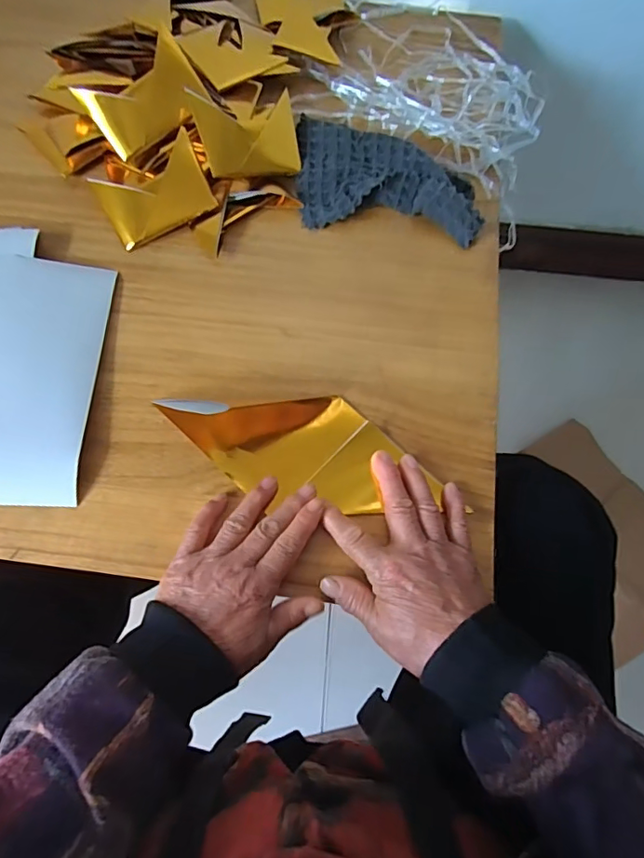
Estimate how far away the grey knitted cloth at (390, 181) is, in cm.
50.1
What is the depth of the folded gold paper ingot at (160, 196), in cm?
47.6
